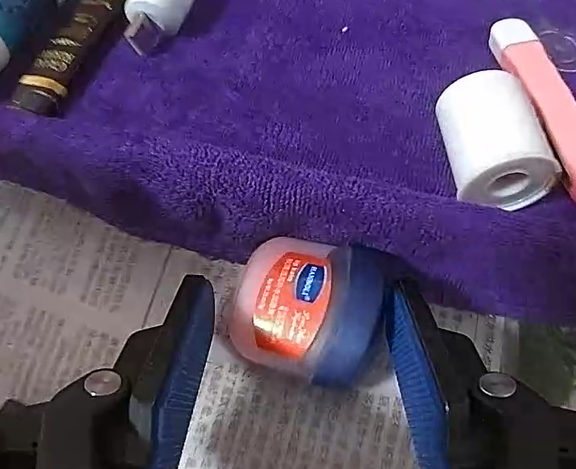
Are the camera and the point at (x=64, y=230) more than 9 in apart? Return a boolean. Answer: False
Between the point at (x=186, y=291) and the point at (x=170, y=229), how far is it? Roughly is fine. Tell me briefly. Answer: ~1 in
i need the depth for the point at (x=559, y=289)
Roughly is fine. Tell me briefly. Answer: Around 4 in.
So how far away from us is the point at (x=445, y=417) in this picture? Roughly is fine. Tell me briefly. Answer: Roughly 3 in.
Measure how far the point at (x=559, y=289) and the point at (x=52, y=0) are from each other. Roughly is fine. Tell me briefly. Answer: 9 in
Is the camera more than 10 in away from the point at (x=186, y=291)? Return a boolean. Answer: False
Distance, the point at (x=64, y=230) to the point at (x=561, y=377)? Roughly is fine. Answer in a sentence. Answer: The distance is about 6 in.
